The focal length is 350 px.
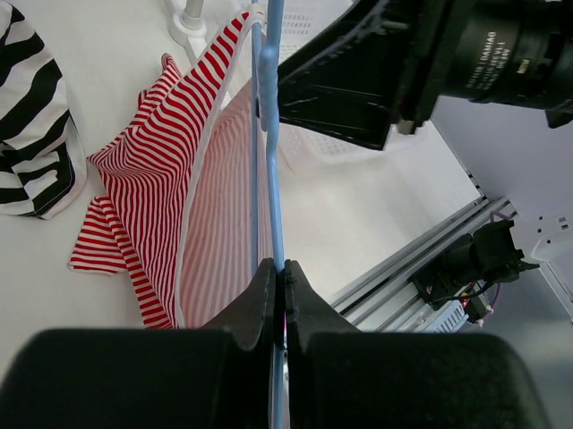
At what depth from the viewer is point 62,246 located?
38.2 centimetres

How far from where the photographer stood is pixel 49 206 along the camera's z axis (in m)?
0.377

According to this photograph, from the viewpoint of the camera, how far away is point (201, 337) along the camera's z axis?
0.112ft

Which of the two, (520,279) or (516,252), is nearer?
(516,252)

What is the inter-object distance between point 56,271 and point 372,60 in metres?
0.375

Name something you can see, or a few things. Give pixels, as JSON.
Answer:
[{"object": "hanger", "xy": [269, 134]}]

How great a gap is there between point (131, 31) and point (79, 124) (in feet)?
0.626

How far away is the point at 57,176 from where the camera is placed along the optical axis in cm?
38.8

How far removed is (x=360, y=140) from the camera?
0.699 ft

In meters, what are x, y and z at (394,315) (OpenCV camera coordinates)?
(0.165, 0.151, 0.539)

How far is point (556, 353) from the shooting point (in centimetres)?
68.1

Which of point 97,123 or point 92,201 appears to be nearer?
point 92,201

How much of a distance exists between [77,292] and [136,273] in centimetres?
6.2

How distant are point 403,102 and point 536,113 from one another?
0.700m

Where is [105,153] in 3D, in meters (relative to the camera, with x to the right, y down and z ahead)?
(-0.209, -0.074, 0.397)

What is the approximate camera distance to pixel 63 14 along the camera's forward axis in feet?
1.612

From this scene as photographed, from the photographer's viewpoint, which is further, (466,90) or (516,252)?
(516,252)

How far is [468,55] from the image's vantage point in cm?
18.1
